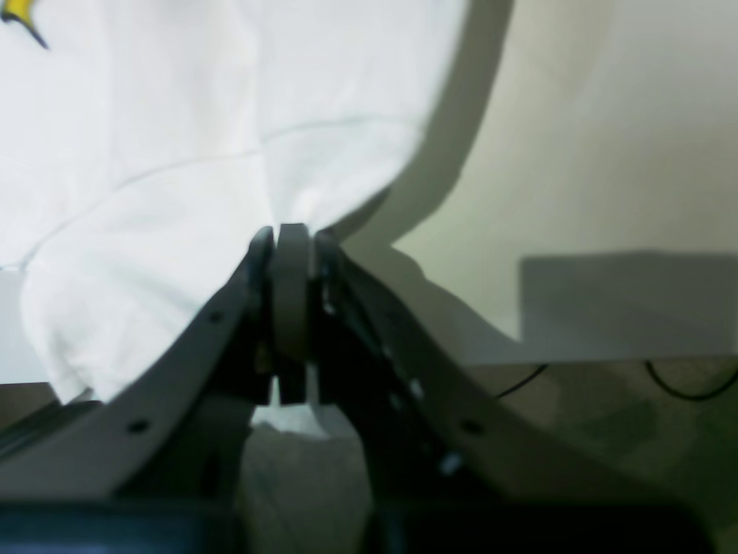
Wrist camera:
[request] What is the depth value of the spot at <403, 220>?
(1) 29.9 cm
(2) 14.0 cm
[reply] 2
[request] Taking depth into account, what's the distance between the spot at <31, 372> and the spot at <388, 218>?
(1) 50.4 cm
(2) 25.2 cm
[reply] 2
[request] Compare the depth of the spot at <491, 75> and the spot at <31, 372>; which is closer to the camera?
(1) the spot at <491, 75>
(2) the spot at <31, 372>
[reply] 1
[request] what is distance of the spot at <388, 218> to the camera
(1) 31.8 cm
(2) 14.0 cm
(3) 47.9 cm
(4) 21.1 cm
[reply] 2
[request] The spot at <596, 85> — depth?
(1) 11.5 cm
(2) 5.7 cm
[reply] 1
